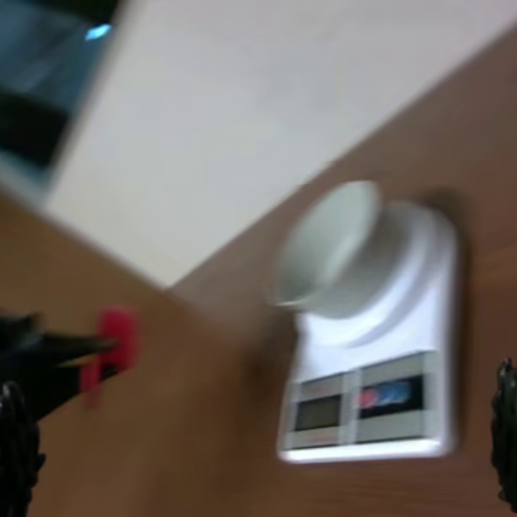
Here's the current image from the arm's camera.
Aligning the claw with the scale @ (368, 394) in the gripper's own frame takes 3 in to the right and 6 in down.
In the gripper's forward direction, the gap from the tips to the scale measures 7 in.
